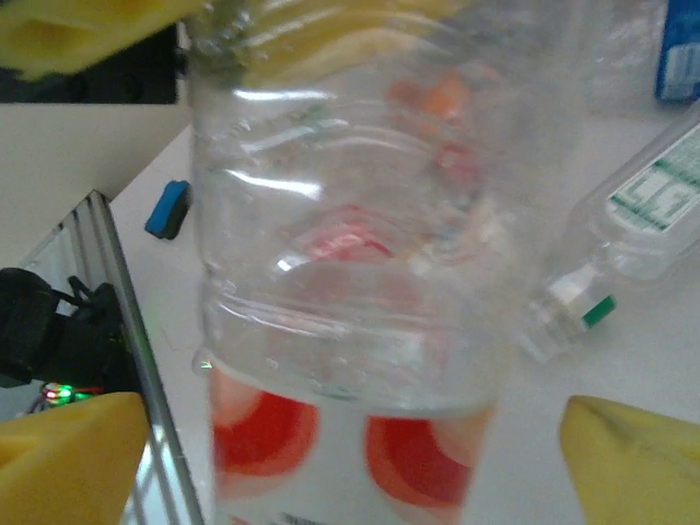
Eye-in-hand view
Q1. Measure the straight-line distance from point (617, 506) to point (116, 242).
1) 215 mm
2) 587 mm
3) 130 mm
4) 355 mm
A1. 2

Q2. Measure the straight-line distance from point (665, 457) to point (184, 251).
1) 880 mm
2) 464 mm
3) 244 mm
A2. 2

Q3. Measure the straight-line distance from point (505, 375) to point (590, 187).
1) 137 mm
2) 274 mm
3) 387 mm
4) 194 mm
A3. 1

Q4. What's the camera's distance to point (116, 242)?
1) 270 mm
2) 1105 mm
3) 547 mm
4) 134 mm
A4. 3

